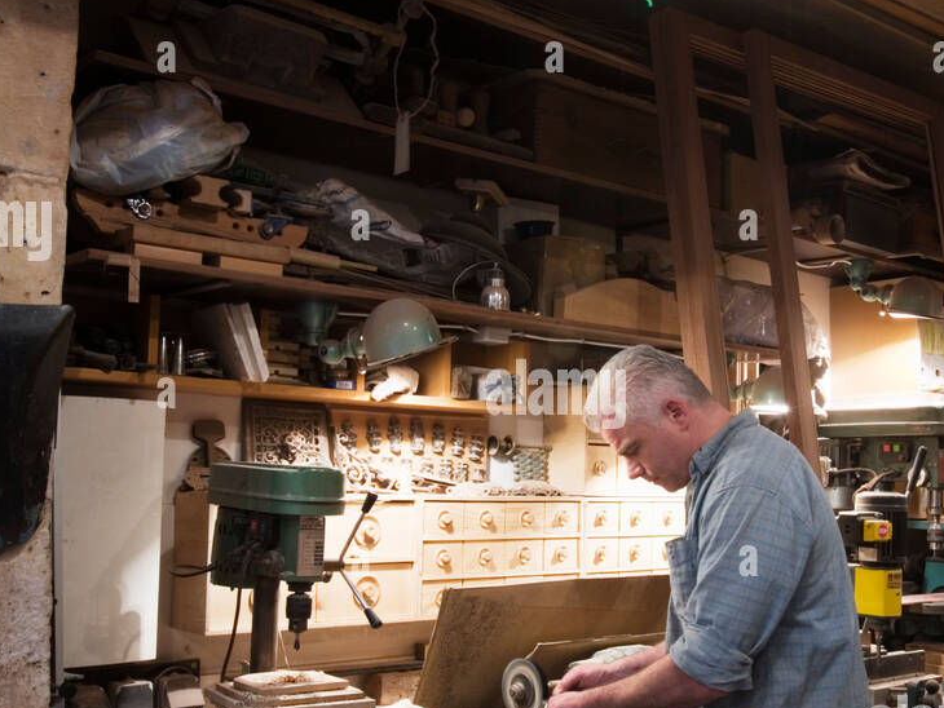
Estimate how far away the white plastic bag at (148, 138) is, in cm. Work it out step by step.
Opposite edges: (69, 154), (248, 129)
True span: about 39.3 cm
Span in pixels = sqrt((248 - 69)^2 + (154 - 129)^2) = 181 px
Focal length: about 1150 px
Distance = focal length * true span / span in pixels = 1150 * 39.3 / 181 = 249.7 cm
